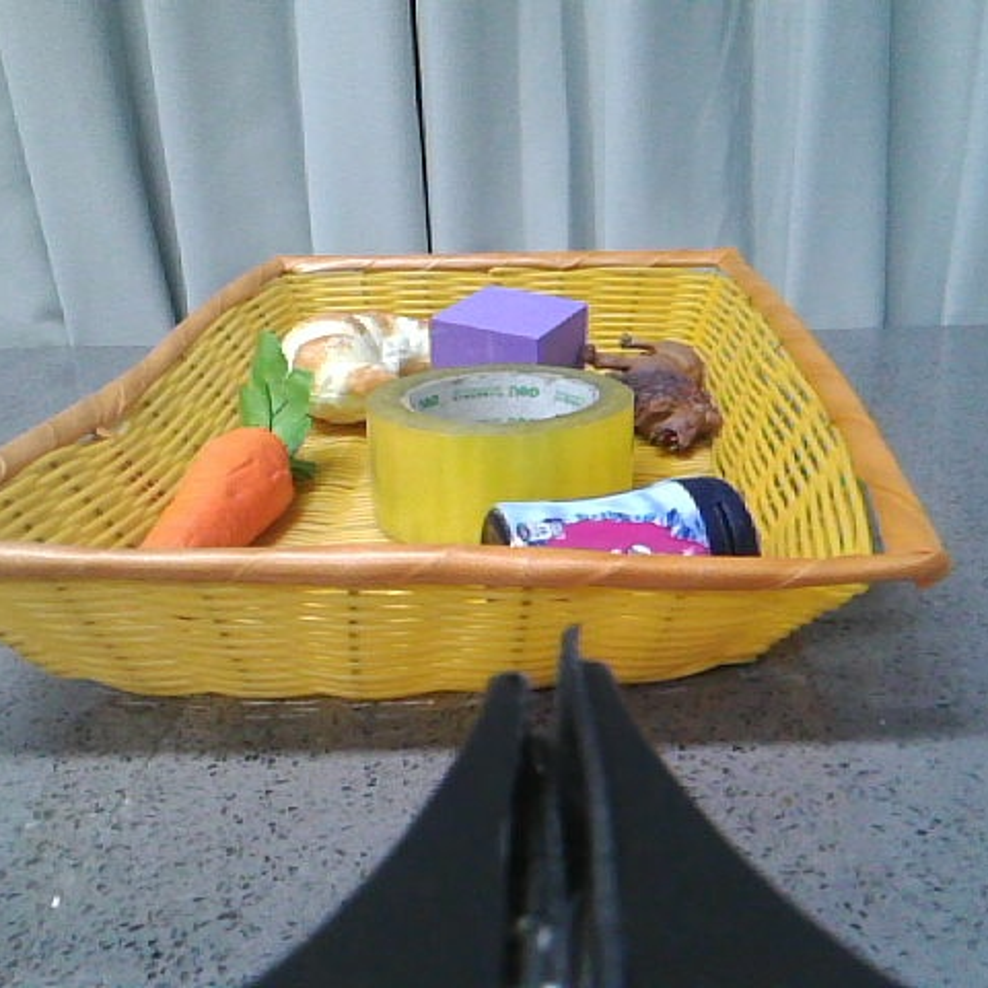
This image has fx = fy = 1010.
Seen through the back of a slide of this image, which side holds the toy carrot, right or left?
right
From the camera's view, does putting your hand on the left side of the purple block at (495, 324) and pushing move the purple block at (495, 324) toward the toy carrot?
no
